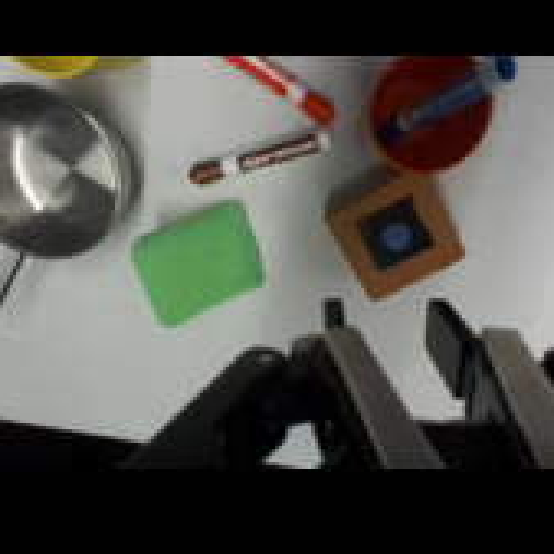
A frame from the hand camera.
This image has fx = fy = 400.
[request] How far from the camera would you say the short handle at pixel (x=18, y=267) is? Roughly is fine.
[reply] Approx. 36 cm.
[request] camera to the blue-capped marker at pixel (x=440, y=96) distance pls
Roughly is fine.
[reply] Approx. 25 cm.
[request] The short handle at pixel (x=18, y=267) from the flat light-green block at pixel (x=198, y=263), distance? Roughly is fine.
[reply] Approx. 16 cm.
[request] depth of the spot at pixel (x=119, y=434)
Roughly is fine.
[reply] Approx. 48 cm.
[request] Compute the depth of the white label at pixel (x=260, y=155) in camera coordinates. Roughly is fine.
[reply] Approx. 33 cm.
